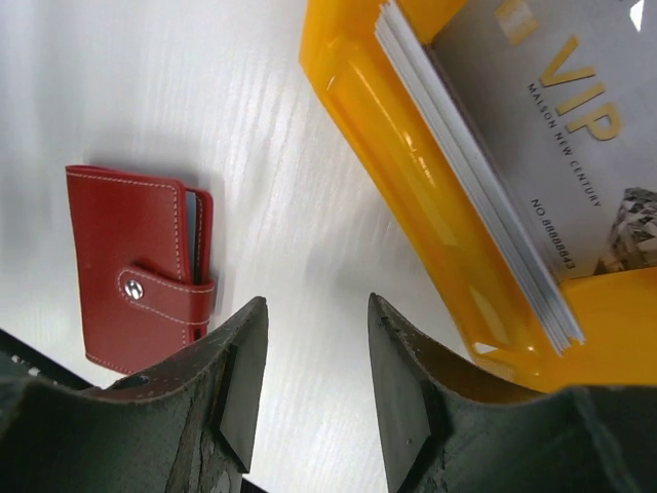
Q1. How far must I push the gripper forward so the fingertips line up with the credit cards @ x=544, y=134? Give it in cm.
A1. Along the gripper's pointing direction, the credit cards @ x=544, y=134 lies ahead of the fingertips by 2.8 cm.

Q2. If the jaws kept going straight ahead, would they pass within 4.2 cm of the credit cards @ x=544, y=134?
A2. Nope

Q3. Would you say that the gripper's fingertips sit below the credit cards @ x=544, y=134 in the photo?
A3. Yep.

